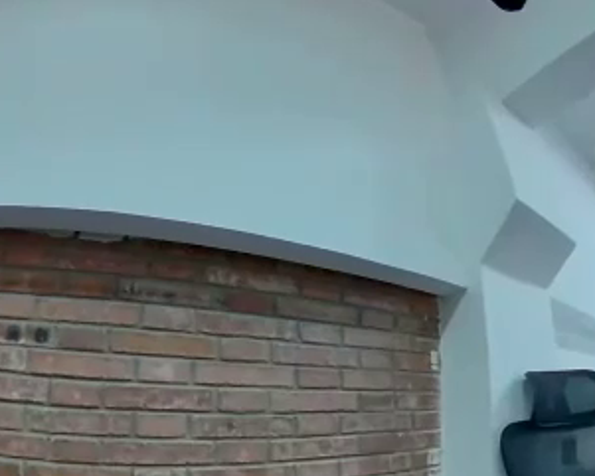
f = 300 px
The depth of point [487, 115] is 883 millimeters.
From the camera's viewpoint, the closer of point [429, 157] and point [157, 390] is point [157, 390].
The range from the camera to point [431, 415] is 694 millimeters.
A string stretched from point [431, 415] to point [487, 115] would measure 972 millimeters.
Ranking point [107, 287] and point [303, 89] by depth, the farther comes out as point [303, 89].
